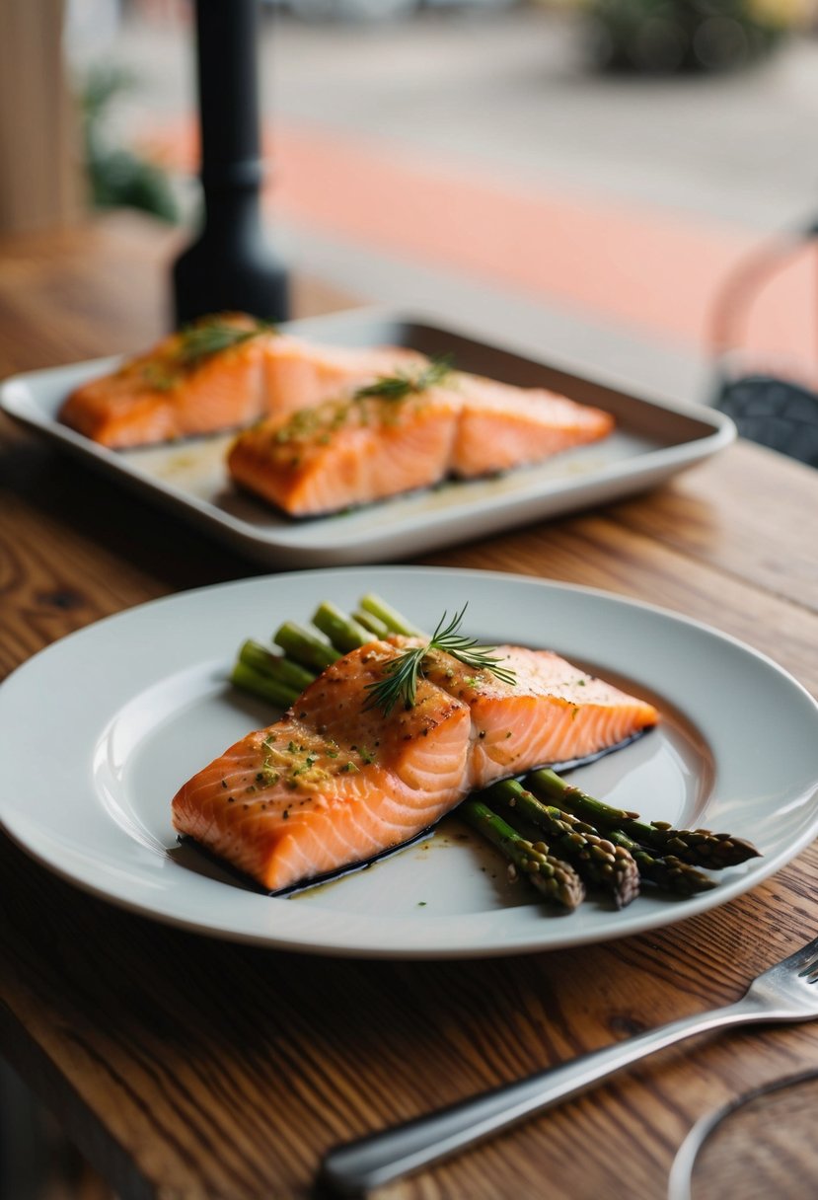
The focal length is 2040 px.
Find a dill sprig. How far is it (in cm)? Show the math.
Position in the image: (413, 665)
Endpoints: (363, 706), (489, 645)
Size in the image = √((489 − 363)² + (706 − 645)²) = 140 px
Actual size ≈ 4.8 cm
Distance = focal length × actual size / size in the image = 2040 × 4.8 / 140 = 69.9 cm
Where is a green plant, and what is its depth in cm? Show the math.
Position in the image: (115, 160)
Endpoints: (88, 73), (162, 220)
Size in the image = √((162 − 88)² + (220 − 73)²) = 165 px
Actual size ≈ 22.9 cm
Distance = focal length × actual size / size in the image = 2040 × 22.9 / 165 = 283.1 cm
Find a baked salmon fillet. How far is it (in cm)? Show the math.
Position in the image: (391, 760)
Endpoints: (176, 828), (614, 688)
Size in the image = √((614 − 176)² + (828 − 688)²) = 460 px
Actual size ≈ 15.2 cm
Distance = focal length × actual size / size in the image = 2040 × 15.2 / 460 = 67.4 cm
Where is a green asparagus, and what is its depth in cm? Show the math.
Position in the image: (561, 821)
Endpoints: (249, 640), (691, 893)
Size in the image = √((691 − 249)² + (893 − 640)²) = 509 px
Actual size ≈ 16.4 cm
Distance = focal length × actual size / size in the image = 2040 × 16.4 / 509 = 65.7 cm
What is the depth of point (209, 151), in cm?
114.7
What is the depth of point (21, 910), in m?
0.66
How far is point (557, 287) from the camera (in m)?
3.27
